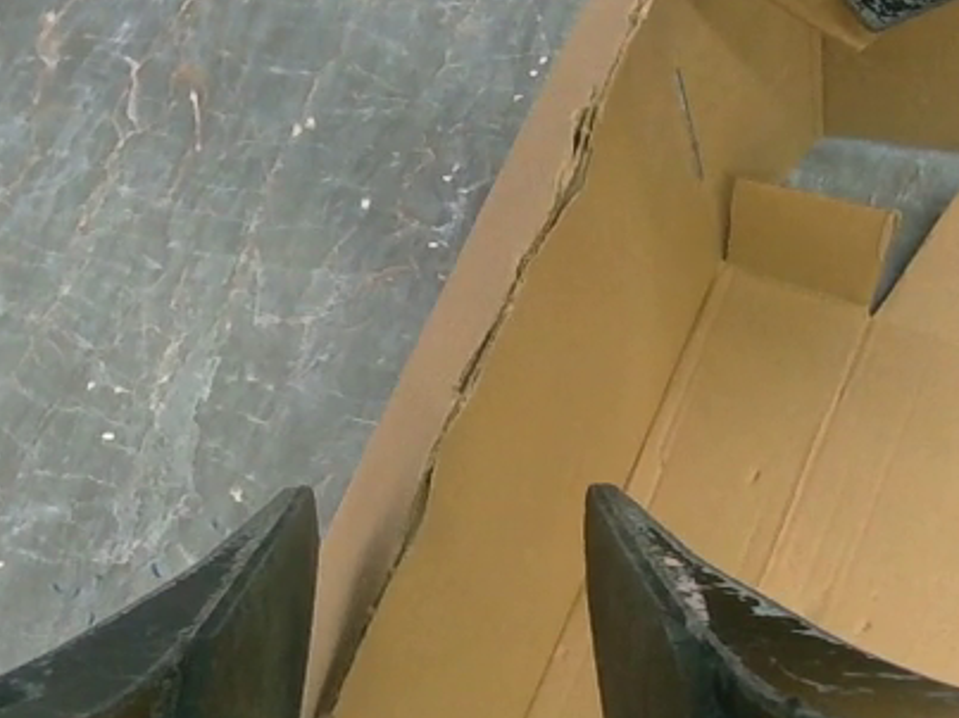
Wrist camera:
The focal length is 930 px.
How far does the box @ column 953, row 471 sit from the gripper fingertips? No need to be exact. About 25 centimeters.
